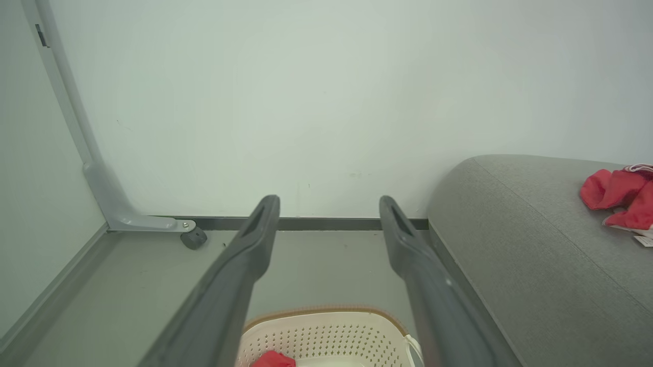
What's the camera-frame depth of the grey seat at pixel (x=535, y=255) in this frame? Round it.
I'd estimate 43 cm.
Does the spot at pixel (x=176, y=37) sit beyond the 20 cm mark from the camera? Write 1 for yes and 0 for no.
1
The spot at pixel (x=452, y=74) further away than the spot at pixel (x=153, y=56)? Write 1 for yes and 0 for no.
1
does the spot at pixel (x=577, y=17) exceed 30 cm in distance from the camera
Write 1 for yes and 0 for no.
1
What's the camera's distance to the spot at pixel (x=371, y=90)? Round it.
Roughly 57 cm.
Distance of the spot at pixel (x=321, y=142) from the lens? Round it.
Maybe 63 cm.
